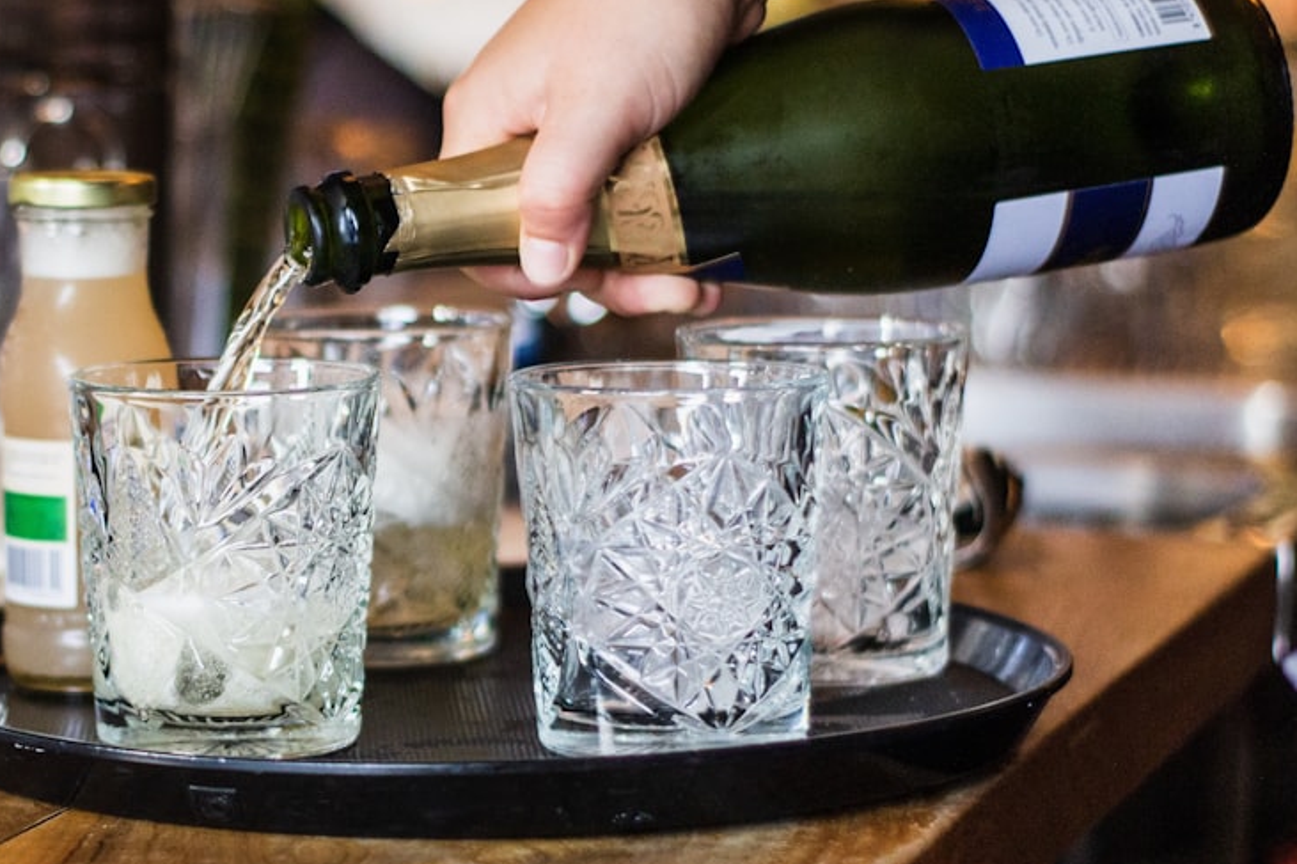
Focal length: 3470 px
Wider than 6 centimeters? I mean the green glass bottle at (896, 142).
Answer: Yes.
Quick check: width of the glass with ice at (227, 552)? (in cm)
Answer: Roughly 7.7 centimeters.
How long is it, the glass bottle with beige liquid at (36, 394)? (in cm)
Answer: Roughly 15.8 centimeters.
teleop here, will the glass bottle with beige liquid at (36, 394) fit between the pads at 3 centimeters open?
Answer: No.
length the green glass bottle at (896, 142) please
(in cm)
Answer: Roughly 31.8 centimeters.
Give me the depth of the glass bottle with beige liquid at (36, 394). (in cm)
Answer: Roughly 105.8 centimeters.
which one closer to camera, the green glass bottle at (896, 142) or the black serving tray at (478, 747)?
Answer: The black serving tray.
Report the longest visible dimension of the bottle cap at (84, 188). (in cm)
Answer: Roughly 4.5 centimeters.
